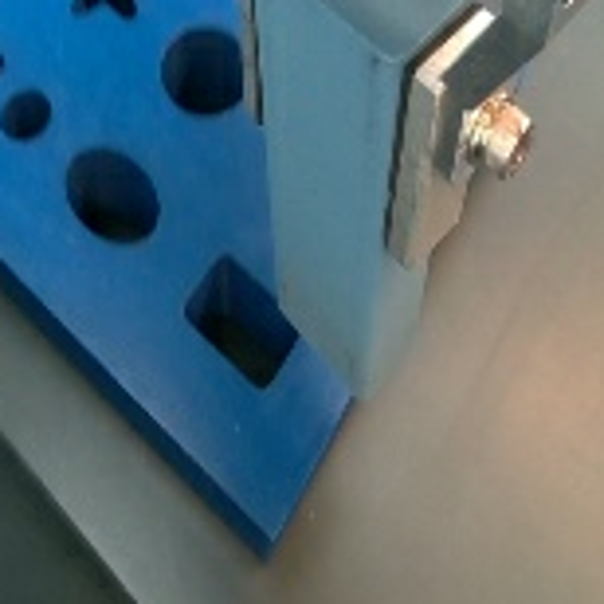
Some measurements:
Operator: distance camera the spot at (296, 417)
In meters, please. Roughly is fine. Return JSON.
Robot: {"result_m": 0.24}
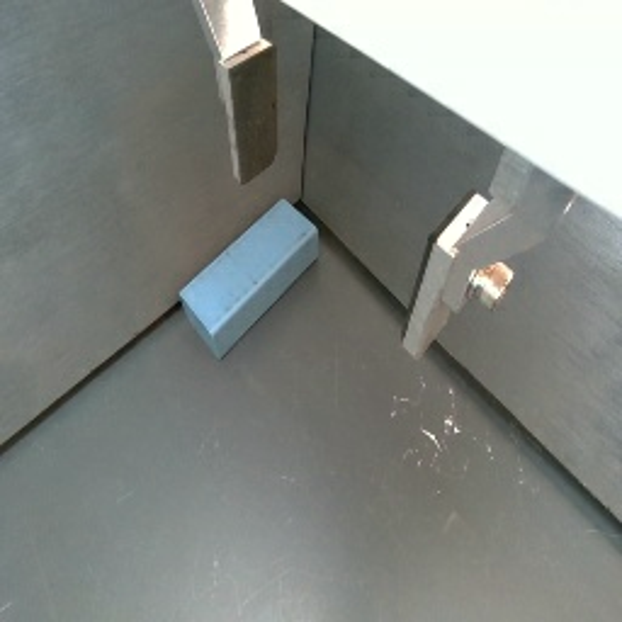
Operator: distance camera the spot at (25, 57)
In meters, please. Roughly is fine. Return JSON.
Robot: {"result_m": 0.23}
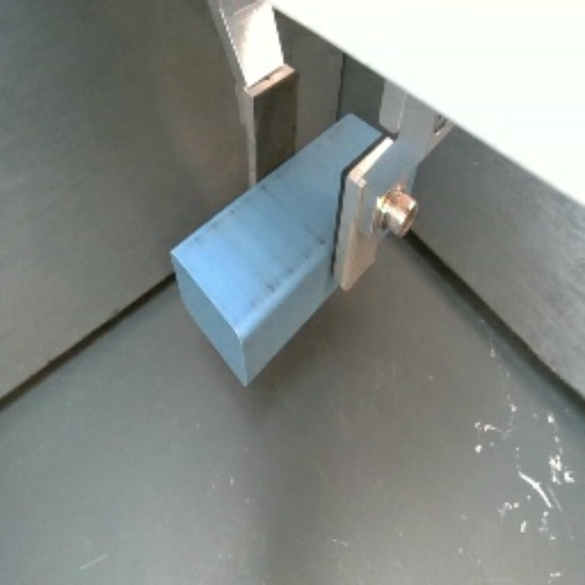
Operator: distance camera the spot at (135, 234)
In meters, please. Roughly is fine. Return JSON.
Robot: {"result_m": 0.18}
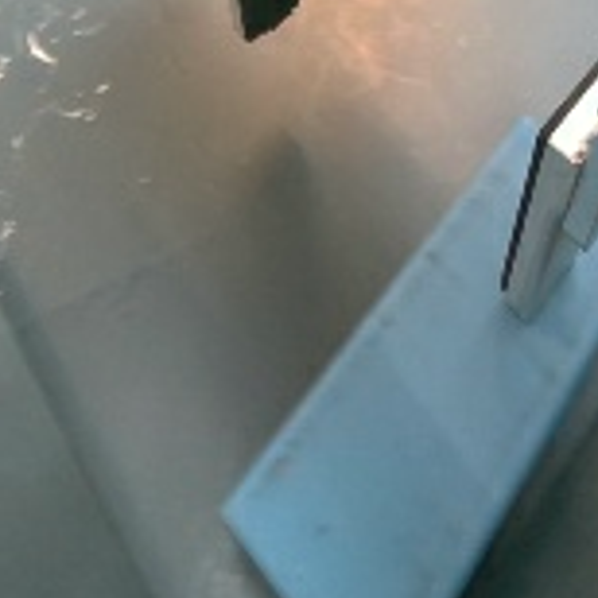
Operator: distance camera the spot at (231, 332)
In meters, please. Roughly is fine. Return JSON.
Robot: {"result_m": 0.16}
